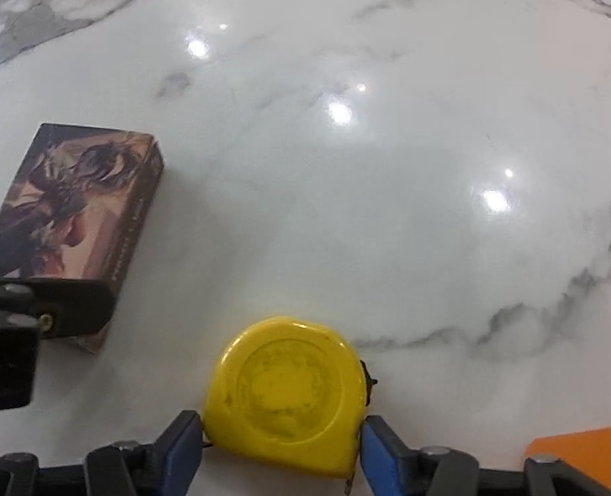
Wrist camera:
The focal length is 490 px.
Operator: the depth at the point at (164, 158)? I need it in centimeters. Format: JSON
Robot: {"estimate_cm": 21.5}
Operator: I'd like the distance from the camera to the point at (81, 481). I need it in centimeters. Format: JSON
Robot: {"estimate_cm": 7.8}
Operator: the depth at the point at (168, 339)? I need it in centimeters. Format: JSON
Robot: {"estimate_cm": 18.3}
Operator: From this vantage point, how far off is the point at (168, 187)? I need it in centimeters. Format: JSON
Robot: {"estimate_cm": 20.9}
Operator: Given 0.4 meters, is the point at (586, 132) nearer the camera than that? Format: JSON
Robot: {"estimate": true}
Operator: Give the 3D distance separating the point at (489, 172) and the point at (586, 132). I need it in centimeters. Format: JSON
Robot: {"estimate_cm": 7.6}
